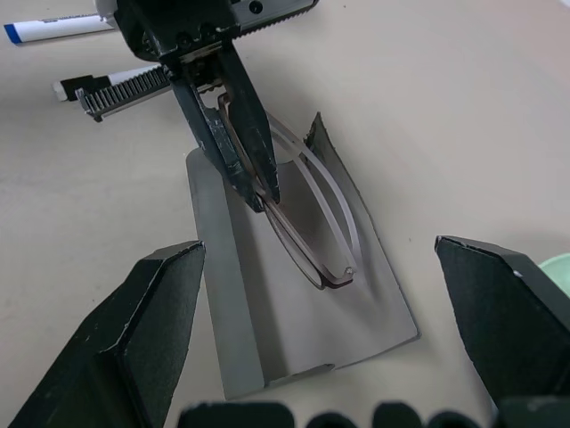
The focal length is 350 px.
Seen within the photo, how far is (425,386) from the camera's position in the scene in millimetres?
183

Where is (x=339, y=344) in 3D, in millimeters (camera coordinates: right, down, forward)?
(31, 69, 186)

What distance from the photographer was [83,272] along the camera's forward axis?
193 mm

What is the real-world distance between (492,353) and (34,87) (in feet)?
0.994

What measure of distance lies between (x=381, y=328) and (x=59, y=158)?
223 mm

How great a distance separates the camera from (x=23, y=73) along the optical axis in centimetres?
25.0

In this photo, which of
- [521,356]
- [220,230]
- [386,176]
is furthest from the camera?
[386,176]

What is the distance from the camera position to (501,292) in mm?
74

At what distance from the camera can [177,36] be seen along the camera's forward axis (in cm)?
13.3

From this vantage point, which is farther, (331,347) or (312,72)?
(312,72)

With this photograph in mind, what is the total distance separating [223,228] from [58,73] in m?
0.182

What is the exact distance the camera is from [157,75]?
151 millimetres

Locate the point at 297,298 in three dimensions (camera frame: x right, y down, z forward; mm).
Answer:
(10, 47, 196)

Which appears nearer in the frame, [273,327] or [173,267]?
[173,267]

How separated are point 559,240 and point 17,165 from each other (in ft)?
1.264

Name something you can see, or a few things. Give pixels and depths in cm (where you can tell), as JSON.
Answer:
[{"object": "case", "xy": [294, 330], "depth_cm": 18.7}, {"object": "glasses", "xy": [337, 282]}]

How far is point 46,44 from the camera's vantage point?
26.8 cm

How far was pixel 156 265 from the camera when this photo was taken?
77 millimetres
